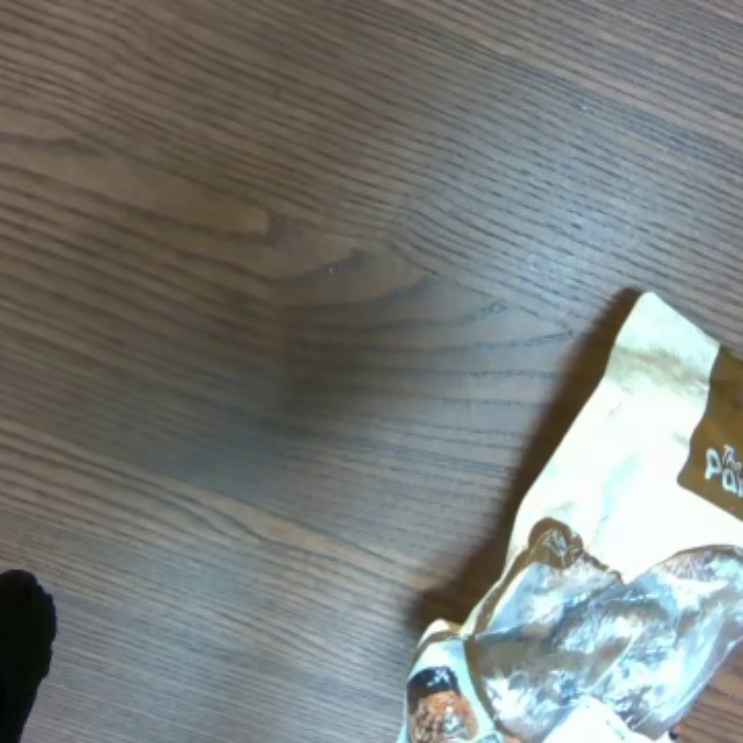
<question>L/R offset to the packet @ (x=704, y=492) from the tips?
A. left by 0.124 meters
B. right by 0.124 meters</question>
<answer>B</answer>
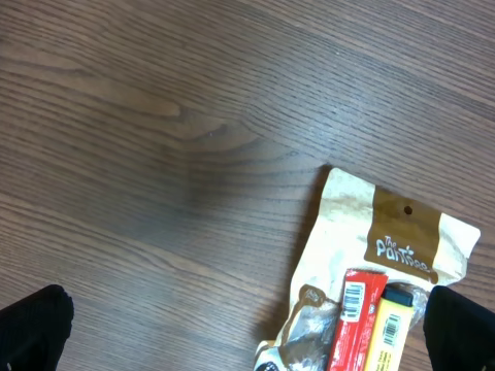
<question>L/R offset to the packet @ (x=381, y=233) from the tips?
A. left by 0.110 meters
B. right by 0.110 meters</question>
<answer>B</answer>
